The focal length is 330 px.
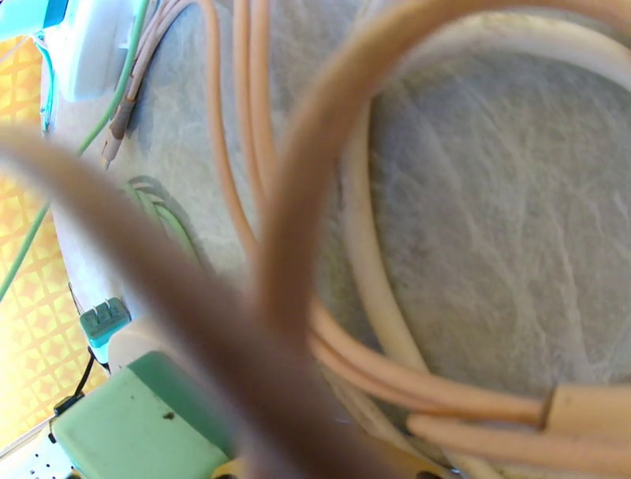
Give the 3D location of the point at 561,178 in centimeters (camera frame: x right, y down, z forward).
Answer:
(3.6, -1.2, 4.0)

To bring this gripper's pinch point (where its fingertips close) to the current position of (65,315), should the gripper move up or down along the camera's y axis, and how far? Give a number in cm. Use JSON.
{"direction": "down", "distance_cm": 7.1}

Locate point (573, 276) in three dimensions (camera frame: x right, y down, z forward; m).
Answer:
(0.042, 0.003, 0.044)

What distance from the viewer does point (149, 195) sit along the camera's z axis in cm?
11.9

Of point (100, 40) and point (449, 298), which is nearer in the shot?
point (449, 298)

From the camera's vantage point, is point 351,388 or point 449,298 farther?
point 351,388

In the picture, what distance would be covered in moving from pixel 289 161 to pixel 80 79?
0.369ft

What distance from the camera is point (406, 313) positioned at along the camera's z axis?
68 mm

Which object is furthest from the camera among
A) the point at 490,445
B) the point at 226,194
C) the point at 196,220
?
the point at 196,220

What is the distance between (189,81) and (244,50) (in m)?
0.029

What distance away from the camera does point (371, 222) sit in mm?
65

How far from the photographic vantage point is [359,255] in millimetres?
67

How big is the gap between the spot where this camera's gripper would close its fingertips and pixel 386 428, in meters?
0.017

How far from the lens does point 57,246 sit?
45.9 cm

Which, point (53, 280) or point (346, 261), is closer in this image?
point (346, 261)

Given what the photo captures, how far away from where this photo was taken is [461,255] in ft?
0.184

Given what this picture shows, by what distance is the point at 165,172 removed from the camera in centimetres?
10.5

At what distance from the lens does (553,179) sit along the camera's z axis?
0.041 meters

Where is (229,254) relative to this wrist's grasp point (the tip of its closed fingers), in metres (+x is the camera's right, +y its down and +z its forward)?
(-0.031, -0.050, 0.007)

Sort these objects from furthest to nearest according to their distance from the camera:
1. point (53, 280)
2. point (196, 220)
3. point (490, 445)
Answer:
point (53, 280)
point (196, 220)
point (490, 445)

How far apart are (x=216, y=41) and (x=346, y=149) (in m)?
0.046

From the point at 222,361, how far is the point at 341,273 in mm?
41

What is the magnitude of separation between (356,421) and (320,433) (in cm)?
1.2

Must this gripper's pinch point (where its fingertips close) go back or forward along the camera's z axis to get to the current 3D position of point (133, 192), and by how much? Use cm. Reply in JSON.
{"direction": "forward", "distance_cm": 3.9}

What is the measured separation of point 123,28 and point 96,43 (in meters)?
0.013

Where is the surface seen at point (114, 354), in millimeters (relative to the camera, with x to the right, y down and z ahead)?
(-94, 43, 120)

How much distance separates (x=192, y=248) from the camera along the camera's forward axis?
111 millimetres
